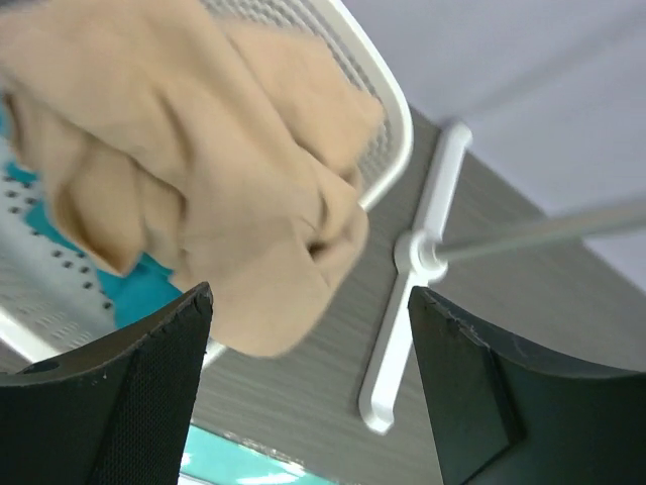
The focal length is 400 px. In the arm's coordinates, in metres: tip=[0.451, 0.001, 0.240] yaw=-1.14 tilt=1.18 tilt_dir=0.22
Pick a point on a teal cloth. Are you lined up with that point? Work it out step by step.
Teal cloth: pixel (139, 293)
Going straight down, the gripper lands at: (237, 313)
Offset right in the image ≈ -0.053 m
Offset up in the image ≈ 0.017 m
Image right, in the arm's axes = (cos(yaw), sin(yaw)) = (cos(-1.14), sin(-1.14)) = (0.418, -0.909)
Image up, in the arm's axes = (-sin(yaw), cos(yaw)) = (0.909, 0.418)
Move = offset right · image right + offset up · image up = -0.053 · (0.418, -0.909) + 0.017 · (0.909, 0.418) = (-0.007, 0.055) m
Target = tip + move = (0.451, 0.001) + (-0.007, 0.055) = (0.444, 0.056) m
Length of the move = √((-0.007)² + 0.055²) = 0.055 m
Lined up (within 0.02 m)? 0.055 ≥ 0.02, so no
